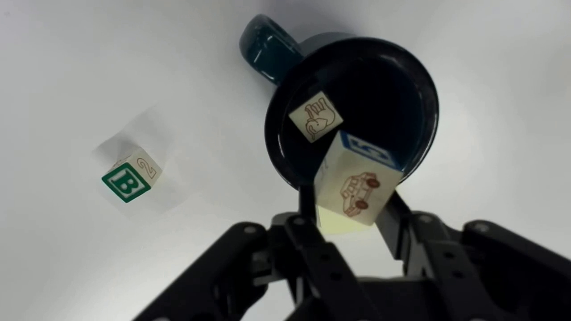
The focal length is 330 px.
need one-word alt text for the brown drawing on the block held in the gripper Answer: Car
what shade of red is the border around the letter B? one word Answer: Green
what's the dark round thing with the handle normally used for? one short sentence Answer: It's a mug, used for drinking things like coffee or tea.
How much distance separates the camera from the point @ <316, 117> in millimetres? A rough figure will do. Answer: About 236 millimetres.
